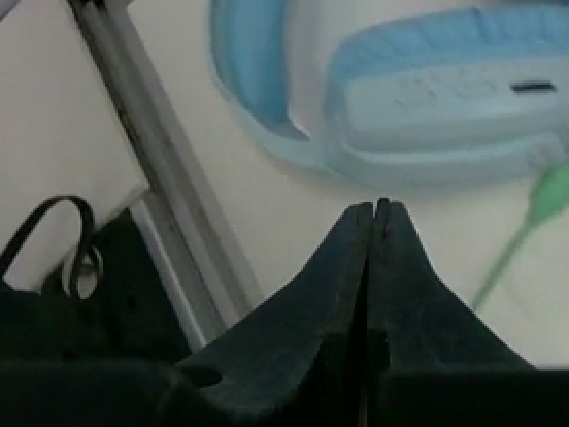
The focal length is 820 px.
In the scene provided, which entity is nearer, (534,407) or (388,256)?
(534,407)

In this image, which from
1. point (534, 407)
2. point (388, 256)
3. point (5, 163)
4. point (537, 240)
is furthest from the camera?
point (5, 163)

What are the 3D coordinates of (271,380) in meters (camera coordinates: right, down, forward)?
(-0.001, 0.015, 0.075)

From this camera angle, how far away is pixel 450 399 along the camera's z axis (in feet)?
0.11

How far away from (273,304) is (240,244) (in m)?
0.32

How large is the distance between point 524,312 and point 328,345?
266mm

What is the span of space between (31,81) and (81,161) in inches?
3.02

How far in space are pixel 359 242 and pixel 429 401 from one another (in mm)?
89

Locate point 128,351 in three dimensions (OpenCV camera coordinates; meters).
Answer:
(-0.077, 0.069, 0.440)

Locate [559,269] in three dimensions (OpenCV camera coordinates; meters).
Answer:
(0.112, 0.023, 0.325)

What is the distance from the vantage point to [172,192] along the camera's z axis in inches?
17.90

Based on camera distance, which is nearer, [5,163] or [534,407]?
[534,407]

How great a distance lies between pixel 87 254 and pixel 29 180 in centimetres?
7.3

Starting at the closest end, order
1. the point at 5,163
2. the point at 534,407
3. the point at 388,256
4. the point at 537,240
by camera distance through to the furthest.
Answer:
the point at 534,407, the point at 388,256, the point at 537,240, the point at 5,163

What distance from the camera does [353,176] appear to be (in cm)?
31.8

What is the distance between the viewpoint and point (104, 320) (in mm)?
457

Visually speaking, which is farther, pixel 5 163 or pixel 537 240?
pixel 5 163

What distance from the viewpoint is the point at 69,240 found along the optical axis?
48.5cm

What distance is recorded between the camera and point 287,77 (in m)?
0.42

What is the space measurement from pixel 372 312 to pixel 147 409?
0.202ft

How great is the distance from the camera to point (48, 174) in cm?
50.5

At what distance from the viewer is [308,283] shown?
0.10 meters

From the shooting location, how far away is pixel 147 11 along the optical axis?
48.9 cm
